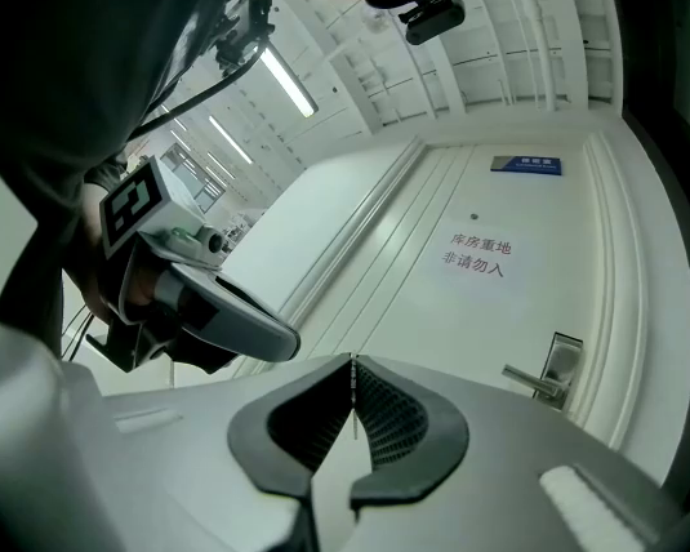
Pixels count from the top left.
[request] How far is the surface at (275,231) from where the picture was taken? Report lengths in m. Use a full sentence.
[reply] In camera coordinates, the surface at (275,231) has a depth of 1.369 metres.
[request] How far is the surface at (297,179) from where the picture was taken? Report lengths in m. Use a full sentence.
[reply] In camera coordinates, the surface at (297,179) has a depth of 1.922 metres.
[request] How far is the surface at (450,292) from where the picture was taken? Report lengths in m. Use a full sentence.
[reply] In camera coordinates, the surface at (450,292) has a depth of 0.493 metres.
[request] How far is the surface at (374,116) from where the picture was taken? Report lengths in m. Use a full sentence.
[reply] In camera coordinates, the surface at (374,116) has a depth of 1.446 metres.
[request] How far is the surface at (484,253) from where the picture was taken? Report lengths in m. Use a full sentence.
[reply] In camera coordinates, the surface at (484,253) has a depth of 0.483 metres.
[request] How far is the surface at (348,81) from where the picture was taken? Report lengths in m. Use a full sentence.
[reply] In camera coordinates, the surface at (348,81) has a depth of 1.177 metres.
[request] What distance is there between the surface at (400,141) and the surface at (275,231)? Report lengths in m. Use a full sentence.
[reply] The straight-line distance between the surface at (400,141) and the surface at (275,231) is 1.099 metres.
